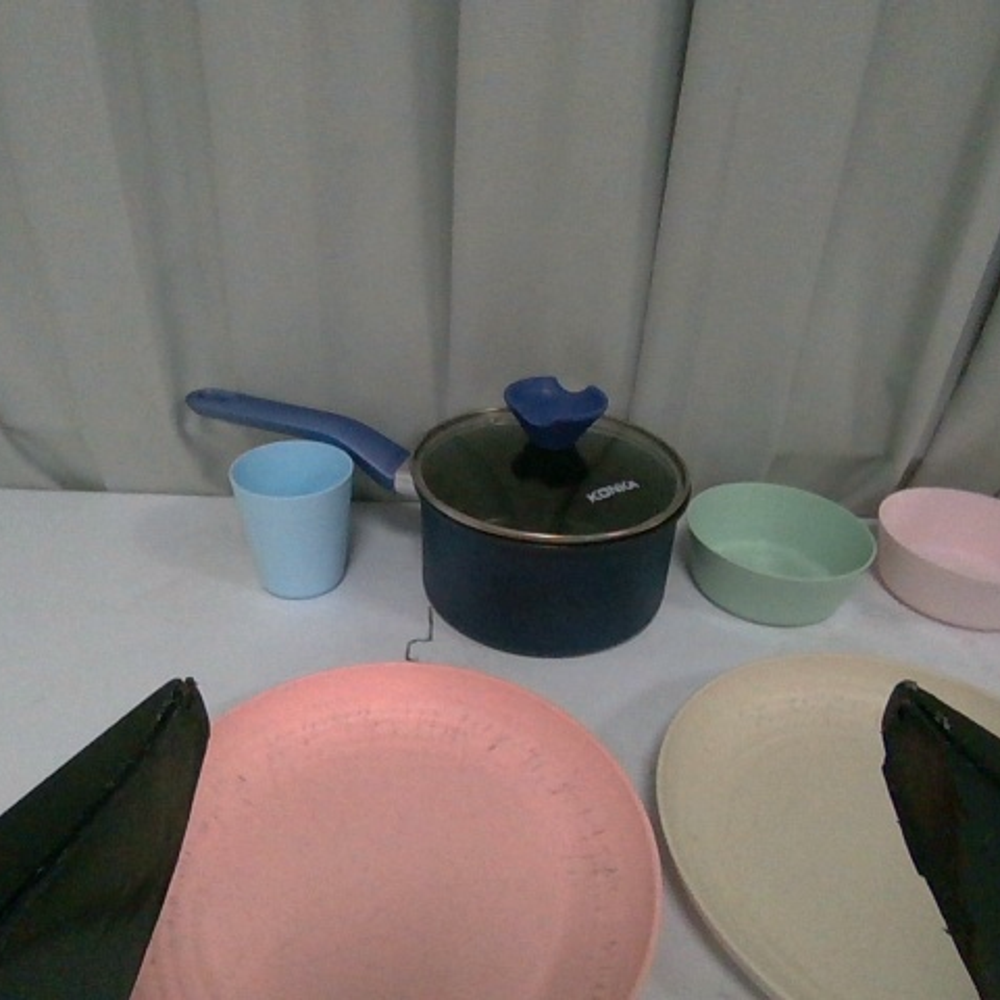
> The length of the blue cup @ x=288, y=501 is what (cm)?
approx. 10.2 centimetres
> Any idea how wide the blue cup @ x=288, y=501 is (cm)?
approx. 6.5 centimetres
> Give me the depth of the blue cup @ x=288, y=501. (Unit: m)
approx. 0.490 metres
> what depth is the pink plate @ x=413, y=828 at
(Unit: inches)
approx. 15.4 inches
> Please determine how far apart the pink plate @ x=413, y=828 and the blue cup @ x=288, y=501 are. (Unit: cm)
approx. 20.0 centimetres
